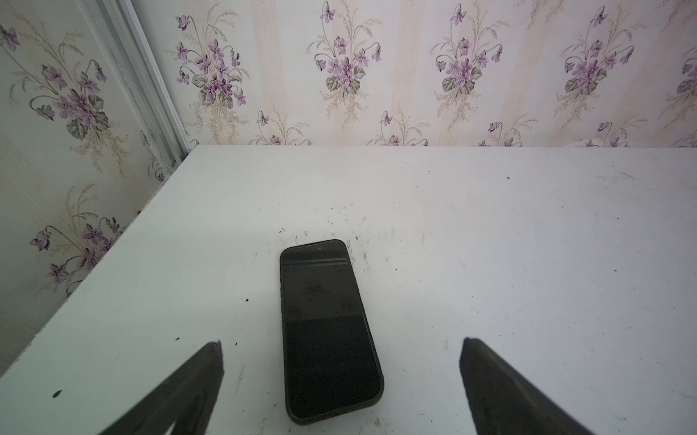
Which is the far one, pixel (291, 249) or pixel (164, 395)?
Pixel (291, 249) is farther.

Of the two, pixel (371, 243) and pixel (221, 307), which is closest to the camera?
Pixel (221, 307) is nearer the lens.

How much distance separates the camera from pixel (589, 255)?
Roughly 28.4 cm.

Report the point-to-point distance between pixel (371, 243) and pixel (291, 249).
It comes to 9.5 cm.

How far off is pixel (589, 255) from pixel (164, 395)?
Best guess: 39.9 cm.

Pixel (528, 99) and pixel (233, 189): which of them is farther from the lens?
It's pixel (528, 99).

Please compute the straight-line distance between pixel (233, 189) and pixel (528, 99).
roughly 55.4 cm

